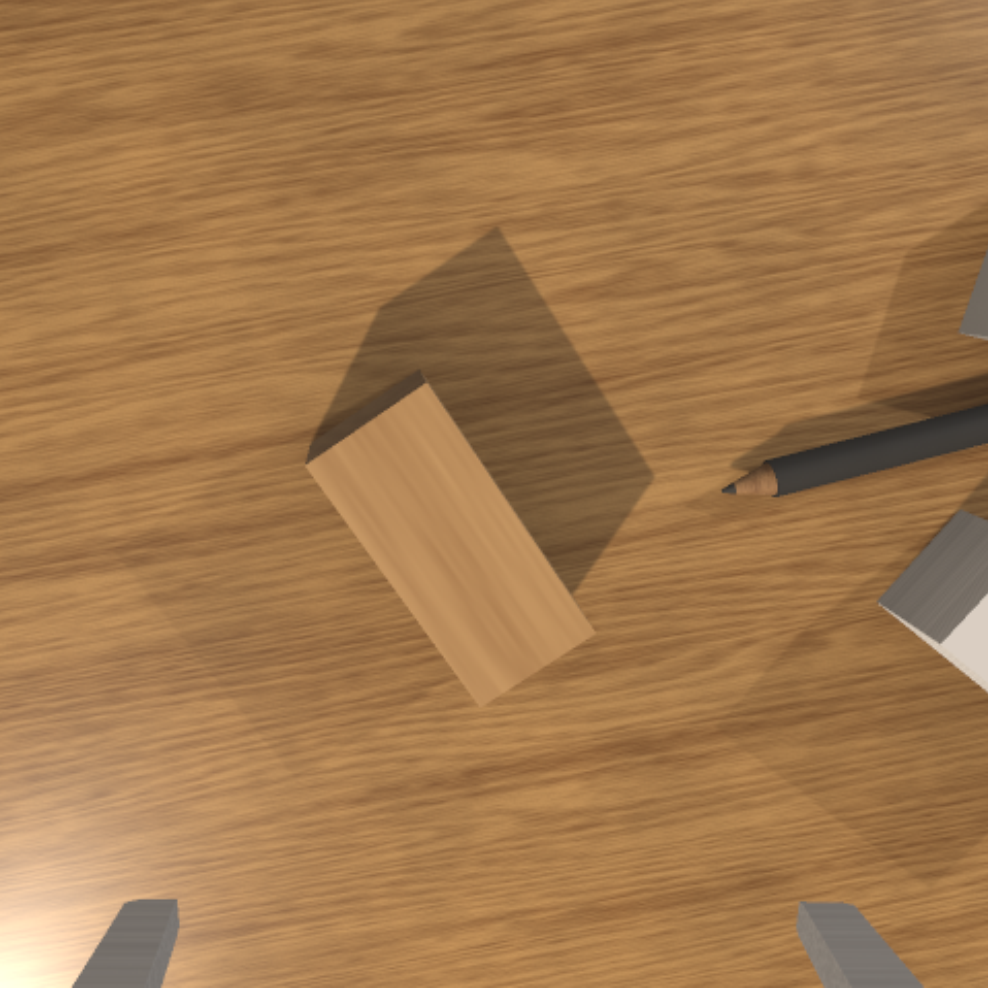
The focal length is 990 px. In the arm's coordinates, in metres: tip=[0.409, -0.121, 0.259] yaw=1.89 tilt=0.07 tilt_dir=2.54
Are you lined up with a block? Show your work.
Block: at (448, 539)
Spot straight below the gripper: (413, 540)
Error right in the image: about 0.012 m
Error up in the image: about 0.000 m
Image right, in the arm's axes = (cos(yaw), sin(yaw)) = (cos(1.89), sin(1.89)) = (-0.314, 0.949)
Image up, in the arm's axes = (-sin(yaw), cos(yaw)) = (-0.949, -0.314)
Move = error right * image right + error up * image up = 0.012 * (-0.314, 0.949) + 0.000 * (-0.949, -0.314) = (-0.004, 0.011) m
New position = tip + move = (0.409, -0.121) + (-0.004, 0.011) = (0.405, -0.110) m
Distance to move = sqrt((-0.004)^2 + 0.011^2) = 0.012 m
Lined up (within 0.02 m)? 0.012 < 0.02, so yes
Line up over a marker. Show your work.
Marker: at (927, 438)
Spot straight below the gripper: (413, 540)
Error right in the image: about 0.181 m
Error up in the image: about 0.026 m
Image right, in the arm's axes = (cos(yaw), sin(yaw)) = (cos(1.89), sin(1.89)) = (-0.314, 0.949)
Image up, in the arm's axes = (-sin(yaw), cos(yaw)) = (-0.949, -0.314)
Move = error right * image right + error up * image up = 0.181 * (-0.314, 0.949) + 0.026 * (-0.949, -0.314) = (-0.082, 0.164) m
New position = tip + move = (0.409, -0.121) + (-0.082, 0.164) = (0.327, 0.043) m
Distance to move = sqrt((-0.082)^2 + 0.164^2) = 0.183 m
Lined up to begin with (within 0.02 m)? 0.183 >= 0.02, so no
